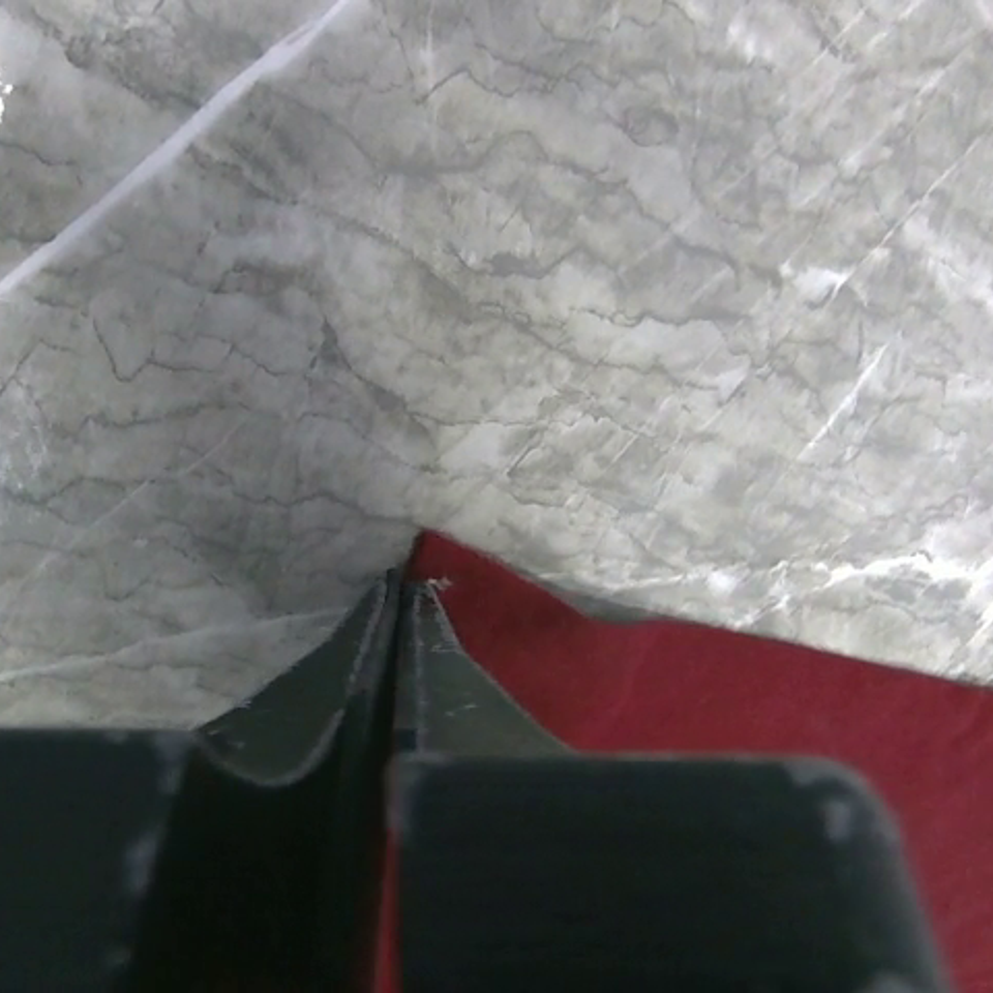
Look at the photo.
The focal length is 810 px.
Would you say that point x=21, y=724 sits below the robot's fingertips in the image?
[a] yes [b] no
[a] yes
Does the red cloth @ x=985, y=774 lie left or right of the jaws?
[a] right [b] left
[a] right
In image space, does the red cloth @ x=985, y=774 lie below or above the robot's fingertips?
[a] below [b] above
[a] below
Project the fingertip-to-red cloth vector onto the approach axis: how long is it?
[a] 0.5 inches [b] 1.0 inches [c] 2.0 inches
[a] 0.5 inches
